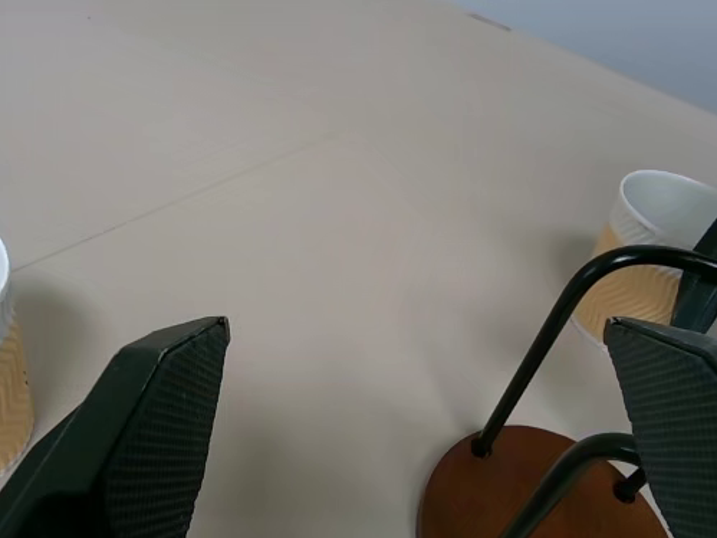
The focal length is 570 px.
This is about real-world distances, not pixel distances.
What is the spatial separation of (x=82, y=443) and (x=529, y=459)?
9.11 inches

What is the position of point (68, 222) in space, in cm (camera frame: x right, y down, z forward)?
(-17.1, -2.8, 33.3)

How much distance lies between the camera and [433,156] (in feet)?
1.50

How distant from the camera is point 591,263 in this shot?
0.19 m

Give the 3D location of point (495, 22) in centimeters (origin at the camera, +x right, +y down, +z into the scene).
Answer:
(19.4, -35.0, 81.5)

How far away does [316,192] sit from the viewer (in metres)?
0.39

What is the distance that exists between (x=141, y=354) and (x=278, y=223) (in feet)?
0.94

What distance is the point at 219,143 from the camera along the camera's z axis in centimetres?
42.1

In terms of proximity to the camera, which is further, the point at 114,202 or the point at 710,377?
the point at 114,202

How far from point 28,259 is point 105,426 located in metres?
0.28

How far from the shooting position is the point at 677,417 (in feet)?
0.26

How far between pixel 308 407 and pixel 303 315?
59 mm

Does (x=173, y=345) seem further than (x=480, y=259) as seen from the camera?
No

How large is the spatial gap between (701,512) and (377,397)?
0.20 meters

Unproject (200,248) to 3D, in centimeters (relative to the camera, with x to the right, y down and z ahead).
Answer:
(-9.3, -1.2, 33.3)

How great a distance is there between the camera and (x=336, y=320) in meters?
0.31

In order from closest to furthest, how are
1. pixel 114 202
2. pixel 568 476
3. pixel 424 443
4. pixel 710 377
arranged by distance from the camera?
1. pixel 710 377
2. pixel 568 476
3. pixel 424 443
4. pixel 114 202

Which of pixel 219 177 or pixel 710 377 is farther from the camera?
pixel 219 177

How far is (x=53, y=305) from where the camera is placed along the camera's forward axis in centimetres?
28.3

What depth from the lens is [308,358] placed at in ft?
0.93

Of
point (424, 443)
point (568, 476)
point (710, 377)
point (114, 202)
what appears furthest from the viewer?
point (114, 202)

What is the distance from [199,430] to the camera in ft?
0.28

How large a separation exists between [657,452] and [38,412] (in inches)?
9.49
